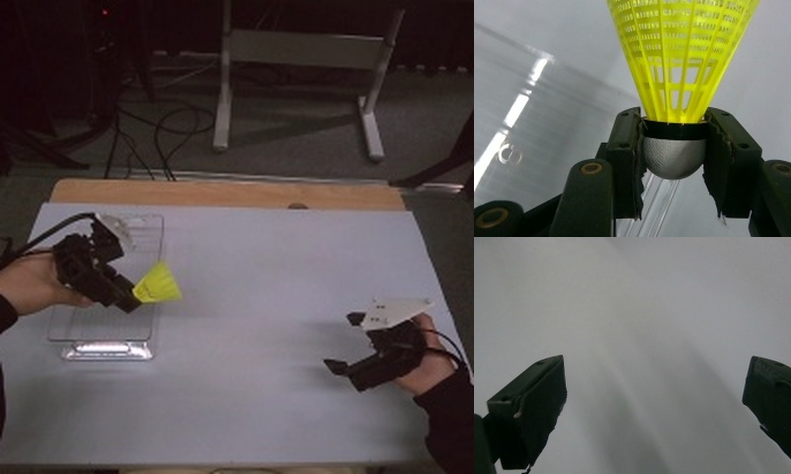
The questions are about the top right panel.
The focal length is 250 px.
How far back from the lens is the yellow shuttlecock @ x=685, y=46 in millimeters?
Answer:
81
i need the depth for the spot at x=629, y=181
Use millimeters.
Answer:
76
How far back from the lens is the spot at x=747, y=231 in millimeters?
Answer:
250
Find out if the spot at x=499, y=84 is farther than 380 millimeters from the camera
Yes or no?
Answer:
no
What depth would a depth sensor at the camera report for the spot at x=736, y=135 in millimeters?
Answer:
78
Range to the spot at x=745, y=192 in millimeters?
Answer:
74
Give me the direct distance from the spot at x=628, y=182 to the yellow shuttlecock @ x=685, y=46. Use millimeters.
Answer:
47
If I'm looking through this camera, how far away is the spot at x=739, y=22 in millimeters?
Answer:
81
